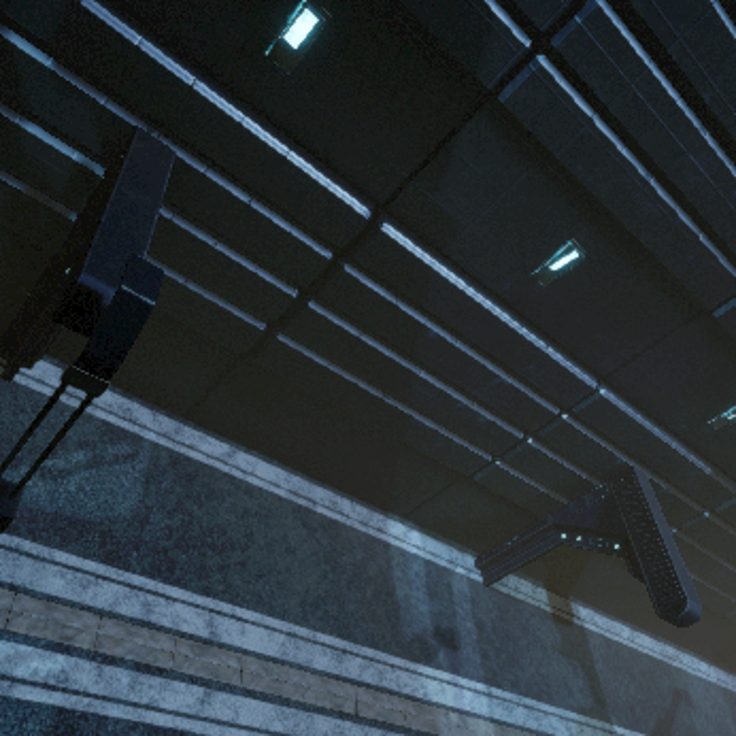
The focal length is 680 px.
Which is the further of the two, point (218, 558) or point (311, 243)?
point (218, 558)

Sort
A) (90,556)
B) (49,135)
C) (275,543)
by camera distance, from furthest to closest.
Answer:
(275,543)
(90,556)
(49,135)

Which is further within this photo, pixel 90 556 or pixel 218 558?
pixel 218 558

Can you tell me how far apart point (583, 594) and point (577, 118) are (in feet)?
48.6

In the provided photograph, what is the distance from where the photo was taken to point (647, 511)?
14.4 metres

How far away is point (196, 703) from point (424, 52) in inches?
393

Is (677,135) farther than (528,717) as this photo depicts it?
No

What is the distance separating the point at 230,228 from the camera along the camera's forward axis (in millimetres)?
10718

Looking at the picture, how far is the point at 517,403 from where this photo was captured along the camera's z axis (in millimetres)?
13707

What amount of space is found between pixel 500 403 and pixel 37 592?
8825 mm

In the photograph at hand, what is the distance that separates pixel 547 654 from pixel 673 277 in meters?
10.6

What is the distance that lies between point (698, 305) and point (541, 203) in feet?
12.5

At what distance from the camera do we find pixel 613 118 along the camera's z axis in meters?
9.88

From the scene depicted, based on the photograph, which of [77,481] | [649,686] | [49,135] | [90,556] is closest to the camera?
[49,135]

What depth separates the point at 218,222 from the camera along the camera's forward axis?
34.9 ft

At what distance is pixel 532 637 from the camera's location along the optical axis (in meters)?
17.3

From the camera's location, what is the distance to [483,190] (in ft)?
35.2

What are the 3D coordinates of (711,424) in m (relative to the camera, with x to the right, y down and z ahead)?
(7.60, 1.30, 14.81)

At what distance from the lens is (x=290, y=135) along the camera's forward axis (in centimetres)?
1023

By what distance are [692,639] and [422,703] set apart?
13.8m

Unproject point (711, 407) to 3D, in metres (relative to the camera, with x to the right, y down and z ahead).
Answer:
(7.39, 0.90, 14.44)

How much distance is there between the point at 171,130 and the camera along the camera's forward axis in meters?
9.69

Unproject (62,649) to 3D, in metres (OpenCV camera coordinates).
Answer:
(-4.33, 4.03, 9.47)
